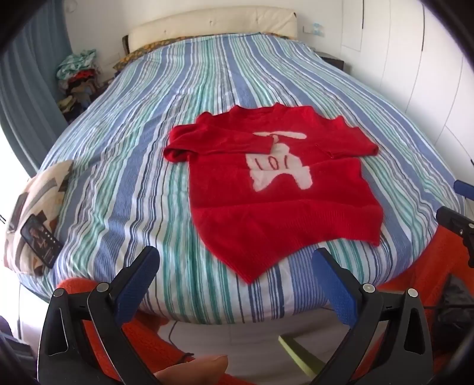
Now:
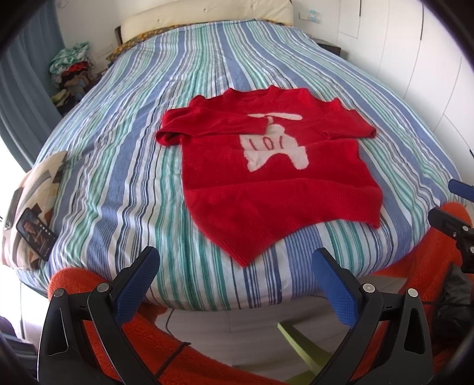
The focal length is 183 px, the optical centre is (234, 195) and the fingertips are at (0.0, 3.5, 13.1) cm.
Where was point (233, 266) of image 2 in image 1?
[238, 283]
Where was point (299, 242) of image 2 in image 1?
[301, 260]
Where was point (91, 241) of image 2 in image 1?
[98, 254]
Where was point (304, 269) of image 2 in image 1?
[306, 286]
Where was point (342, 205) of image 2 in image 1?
[344, 224]
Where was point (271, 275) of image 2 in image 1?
[274, 292]
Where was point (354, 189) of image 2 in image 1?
[356, 208]
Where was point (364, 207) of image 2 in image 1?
[364, 226]
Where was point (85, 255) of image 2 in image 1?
[92, 267]
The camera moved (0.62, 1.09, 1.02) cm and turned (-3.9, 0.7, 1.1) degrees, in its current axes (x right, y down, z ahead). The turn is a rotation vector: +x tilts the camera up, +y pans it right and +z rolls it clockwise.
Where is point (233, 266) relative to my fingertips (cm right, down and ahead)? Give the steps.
Same point in image 1: (238, 283)
Lens distortion: small
Without the rotation = (238, 283) rotated by (3.9, -0.7, -1.1) degrees = (237, 268)
Parallax in x = 237 - 233 = 4 px, too small to triangulate
Depth by eye ≈ 21.8 cm
Right of the camera ≈ -0.2 cm
Down from the camera ≈ 9.0 cm
From the fingertips = (right, down, depth) - fingertips = (-0.2, 9.0, 21.8) - (0.0, 3.5, 13.1) = (-0.2, 5.5, 8.7) cm
Between the fingers? no
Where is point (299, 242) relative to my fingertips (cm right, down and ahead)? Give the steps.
Same point in image 1: (301, 260)
Lens distortion: small
Without the rotation = (301, 260) rotated by (3.9, -0.7, -1.1) degrees = (298, 245)
Parallax in y = 245 - 242 = 3 px, too small to triangulate
Depth by eye ≈ 22.8 cm
Right of the camera ≈ 8.6 cm
Down from the camera ≈ 6.3 cm
From the fingertips = (right, down, depth) - fingertips = (8.6, 6.3, 22.8) - (0.0, 3.5, 13.1) = (8.6, 2.8, 9.7) cm
Between the fingers? no
